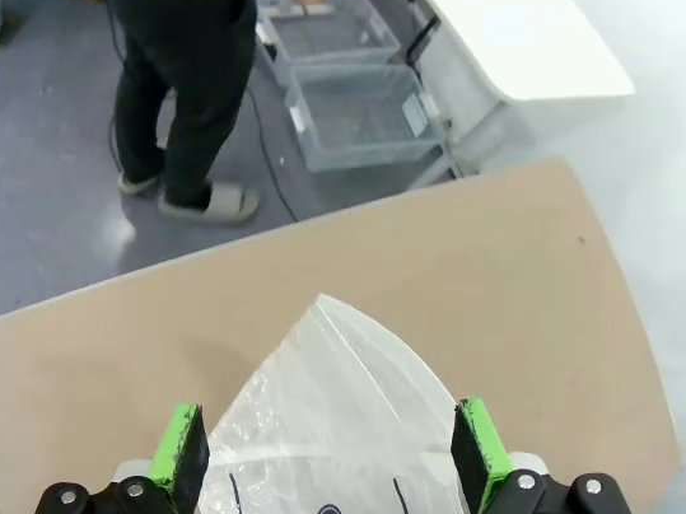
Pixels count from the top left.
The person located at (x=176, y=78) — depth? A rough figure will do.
about 81 cm
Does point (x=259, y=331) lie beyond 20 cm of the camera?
yep
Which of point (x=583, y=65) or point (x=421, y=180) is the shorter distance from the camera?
point (x=583, y=65)
